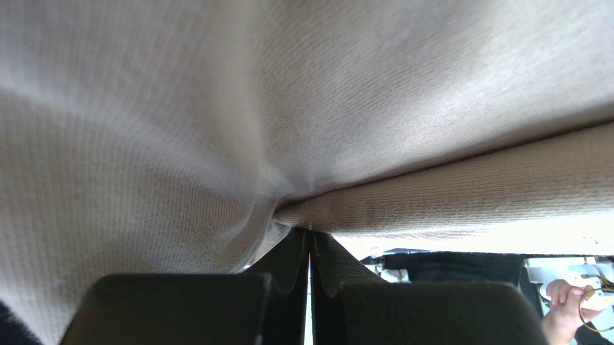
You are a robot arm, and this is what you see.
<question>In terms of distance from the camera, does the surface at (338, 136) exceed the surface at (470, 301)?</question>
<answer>yes</answer>
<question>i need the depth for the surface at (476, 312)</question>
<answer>around 3.1 cm</answer>
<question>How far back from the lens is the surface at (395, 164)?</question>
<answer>around 10.4 cm</answer>
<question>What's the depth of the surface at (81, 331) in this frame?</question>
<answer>around 3.0 cm</answer>
